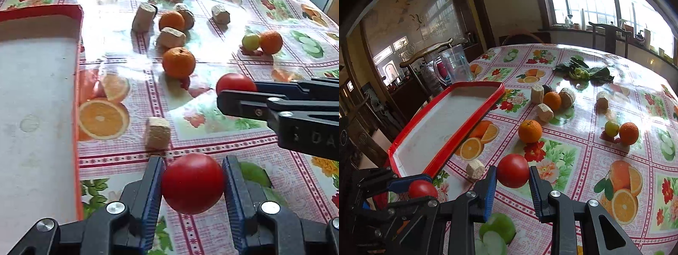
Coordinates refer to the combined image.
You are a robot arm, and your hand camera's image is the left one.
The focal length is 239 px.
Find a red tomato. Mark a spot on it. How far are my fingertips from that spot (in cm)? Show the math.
Where the fingertips would meet: pixel (191, 163), depth ≈ 13.1 cm
Red tomato: pixel (192, 183), depth ≈ 10.0 cm
Ahead = object depth − fingertip depth = 10.0 − 13.1 = -3.1 cm
Right of the fingertips ≈ 0.1 cm
Down from the fingertips ≈ 0.1 cm
Distance = √(ahead² + right² + down²) = √((-3.1)² + 0.1² + 0.1²) = 3.1 cm
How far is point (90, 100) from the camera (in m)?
0.207
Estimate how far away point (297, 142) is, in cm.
10.6
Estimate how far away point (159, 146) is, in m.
0.180
